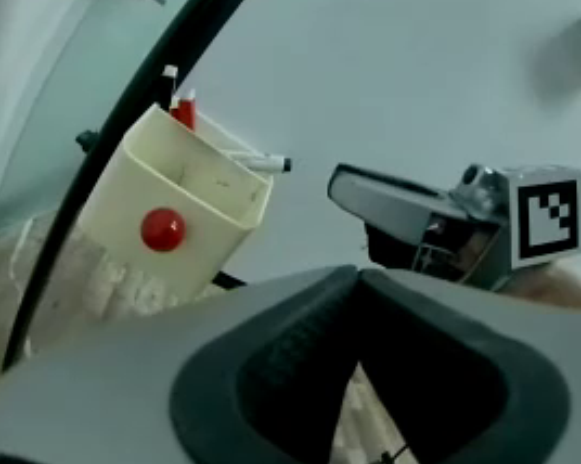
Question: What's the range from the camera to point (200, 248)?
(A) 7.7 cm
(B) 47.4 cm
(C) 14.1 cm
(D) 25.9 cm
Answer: D

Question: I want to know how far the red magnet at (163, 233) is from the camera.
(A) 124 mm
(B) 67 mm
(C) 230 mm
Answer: C

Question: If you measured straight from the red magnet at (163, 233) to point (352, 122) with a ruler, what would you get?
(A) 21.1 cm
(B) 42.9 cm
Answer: A

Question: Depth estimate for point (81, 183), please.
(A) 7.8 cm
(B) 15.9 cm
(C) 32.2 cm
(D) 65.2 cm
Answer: C

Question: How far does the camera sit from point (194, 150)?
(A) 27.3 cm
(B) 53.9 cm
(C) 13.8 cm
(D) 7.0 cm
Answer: A

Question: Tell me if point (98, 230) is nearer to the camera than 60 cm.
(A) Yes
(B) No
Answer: A

